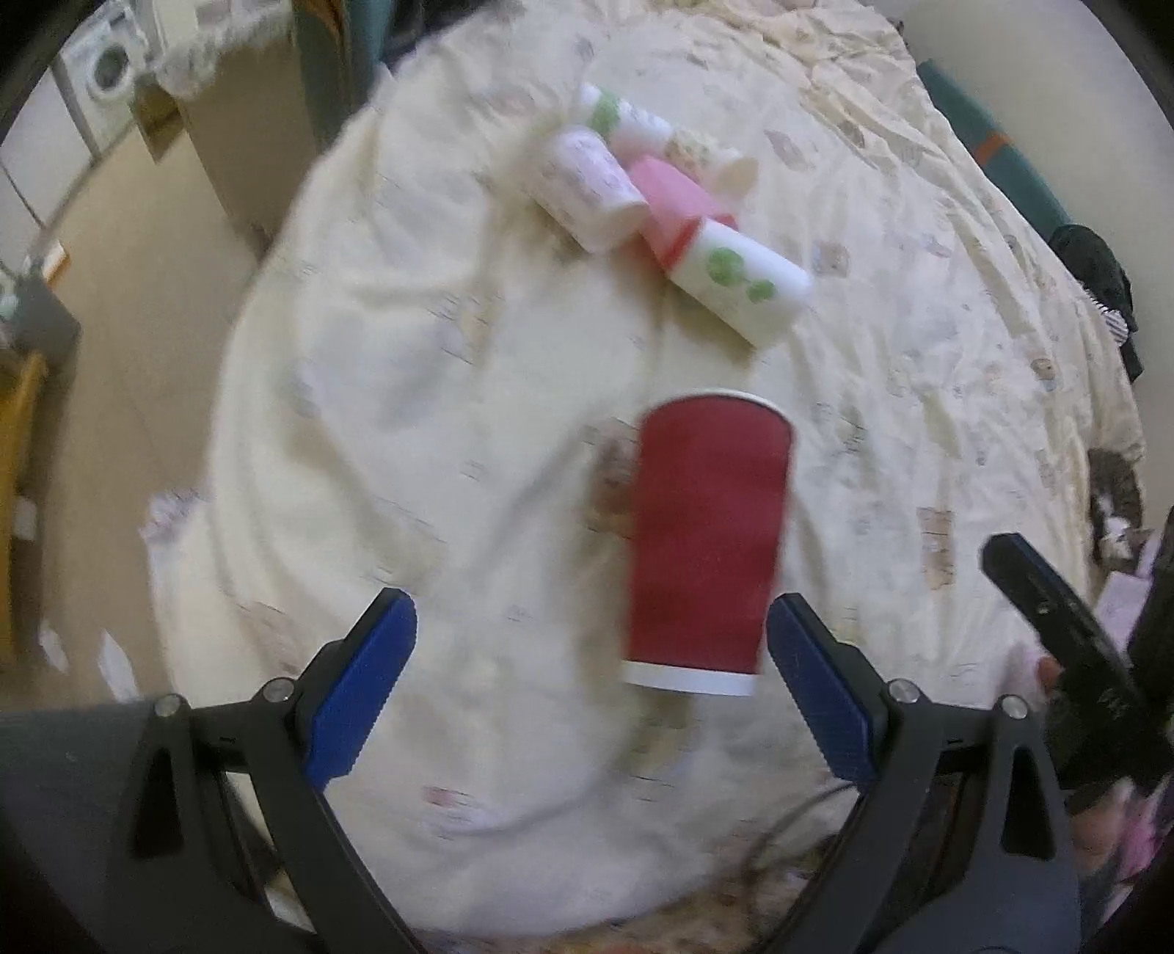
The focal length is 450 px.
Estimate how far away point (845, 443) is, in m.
0.304
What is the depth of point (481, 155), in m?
0.264
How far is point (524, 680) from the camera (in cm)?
19.2
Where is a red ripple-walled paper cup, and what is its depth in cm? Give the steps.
Position in the image: (715, 452)
Edge pixels: (634, 533), (779, 549)
Apparent size = sqrt((779 - 634)^2 + (549 - 533)^2) = 146 px
Real size: about 6.5 cm
Distance from the camera = focal length * real size / apparent size = 450 * 6.5 / 146 = 20.0 cm
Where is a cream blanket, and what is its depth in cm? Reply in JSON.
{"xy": [430, 359], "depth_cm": 23.5}
